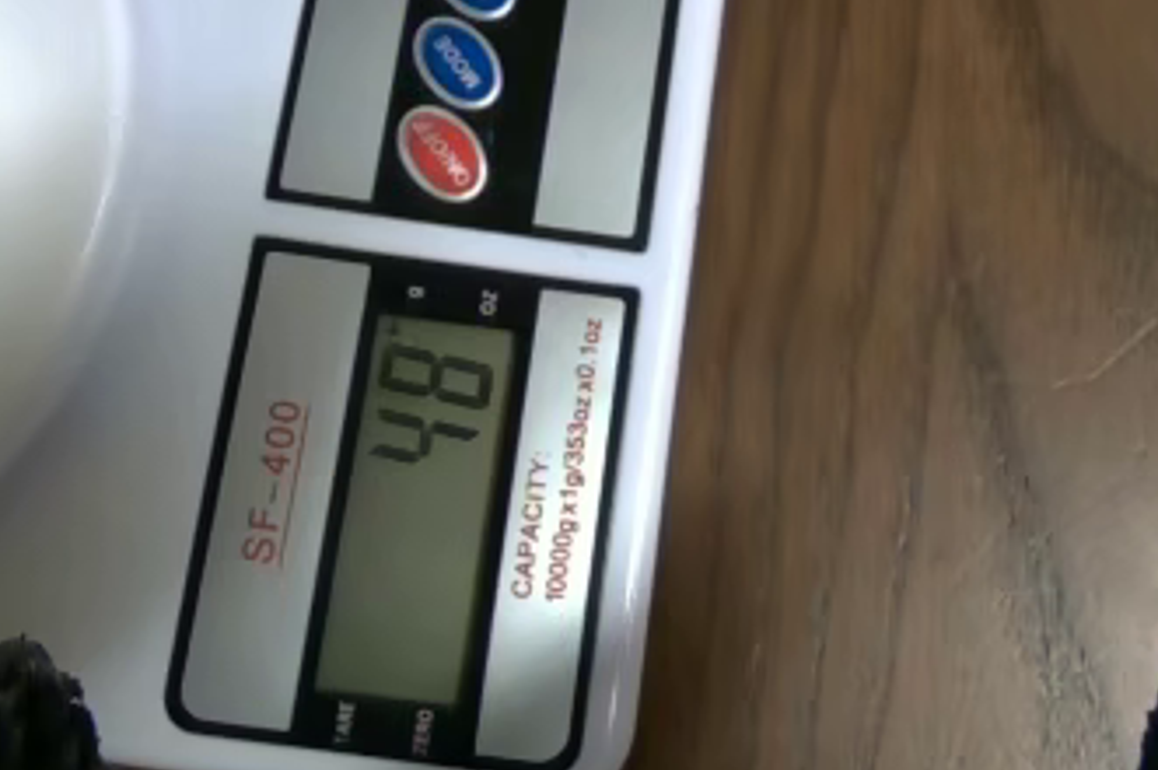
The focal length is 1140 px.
Question: The white scale at pixel x=232, y=439 needs to end up where the display at pixel x=432, y=407 is; how far left/right, up/down and forward/back should it go by the camera's axes? Measure in cm.
Answer: Right 3 cm; up 0 cm; forward 0 cm

Question: Is the display less than 0.93 cm in width?
Answer: No

